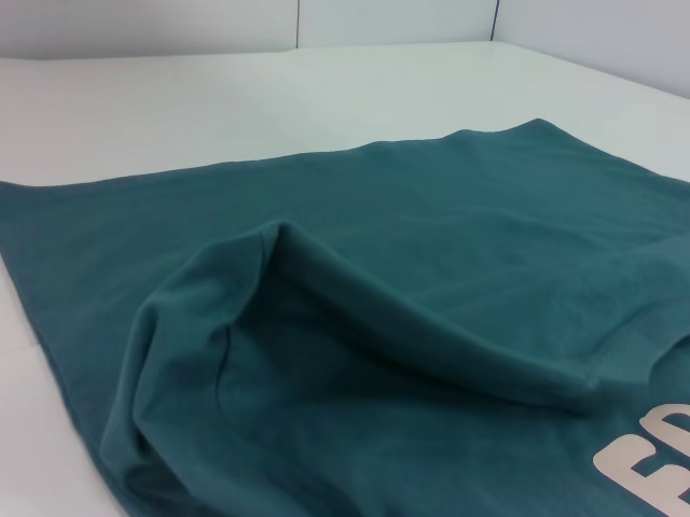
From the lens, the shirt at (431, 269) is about 0.40 m away.
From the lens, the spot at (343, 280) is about 0.29 m away.
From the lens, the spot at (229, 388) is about 0.28 m away.
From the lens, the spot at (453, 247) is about 0.43 m away.
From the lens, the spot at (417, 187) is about 0.51 m away.
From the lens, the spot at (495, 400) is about 0.30 m away.
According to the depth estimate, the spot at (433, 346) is 0.29 m from the camera.
